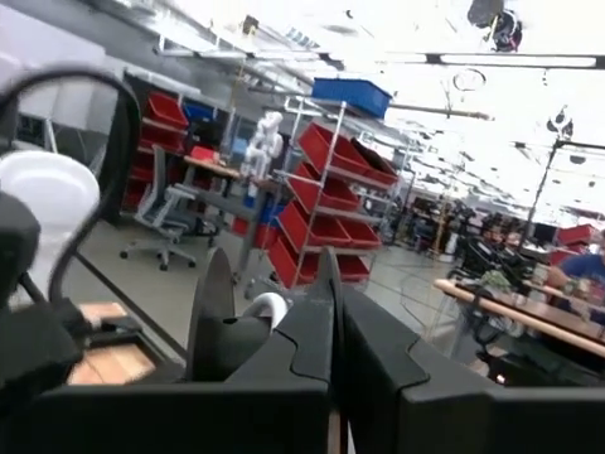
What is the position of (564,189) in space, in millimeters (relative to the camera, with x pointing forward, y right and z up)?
(4856, 3108, 442)

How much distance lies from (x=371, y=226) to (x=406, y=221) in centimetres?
205.8

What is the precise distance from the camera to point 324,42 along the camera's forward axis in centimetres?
482.0

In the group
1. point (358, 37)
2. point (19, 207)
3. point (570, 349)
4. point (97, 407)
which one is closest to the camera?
point (97, 407)

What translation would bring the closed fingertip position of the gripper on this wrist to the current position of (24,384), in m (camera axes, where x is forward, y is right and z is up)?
(0.066, -0.132, -0.050)

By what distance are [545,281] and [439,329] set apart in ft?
5.70

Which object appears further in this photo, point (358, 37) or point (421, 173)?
point (421, 173)

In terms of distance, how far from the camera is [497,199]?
5.24m

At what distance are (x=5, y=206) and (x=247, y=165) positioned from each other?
11.198ft

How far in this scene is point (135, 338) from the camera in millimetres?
765

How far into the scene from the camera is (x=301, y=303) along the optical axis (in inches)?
3.54

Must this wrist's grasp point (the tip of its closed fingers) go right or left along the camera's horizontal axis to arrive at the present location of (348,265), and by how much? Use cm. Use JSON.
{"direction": "right", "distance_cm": 41.6}

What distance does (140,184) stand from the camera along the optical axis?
14.352 ft

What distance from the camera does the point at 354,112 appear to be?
3.21 m

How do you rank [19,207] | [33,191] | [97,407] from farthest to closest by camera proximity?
[33,191] > [19,207] > [97,407]

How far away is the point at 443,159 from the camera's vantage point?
5.38 m

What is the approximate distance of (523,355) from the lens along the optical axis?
88.23 inches

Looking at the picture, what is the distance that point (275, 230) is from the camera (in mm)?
3529

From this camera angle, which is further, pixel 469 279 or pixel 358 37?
pixel 358 37

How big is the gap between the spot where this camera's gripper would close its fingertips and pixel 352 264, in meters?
3.74

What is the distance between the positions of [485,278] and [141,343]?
6.732 feet

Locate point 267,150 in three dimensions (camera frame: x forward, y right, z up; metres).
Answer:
(3.511, -0.300, 0.657)

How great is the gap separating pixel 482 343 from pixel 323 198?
1506mm

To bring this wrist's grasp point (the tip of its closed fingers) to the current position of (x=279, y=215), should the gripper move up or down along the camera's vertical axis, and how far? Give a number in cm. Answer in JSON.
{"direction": "up", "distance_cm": 12.1}

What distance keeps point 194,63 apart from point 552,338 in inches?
198.23

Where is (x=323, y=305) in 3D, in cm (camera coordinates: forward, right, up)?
(8.8, 0.4, -1.7)

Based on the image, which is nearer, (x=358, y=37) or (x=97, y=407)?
(x=97, y=407)
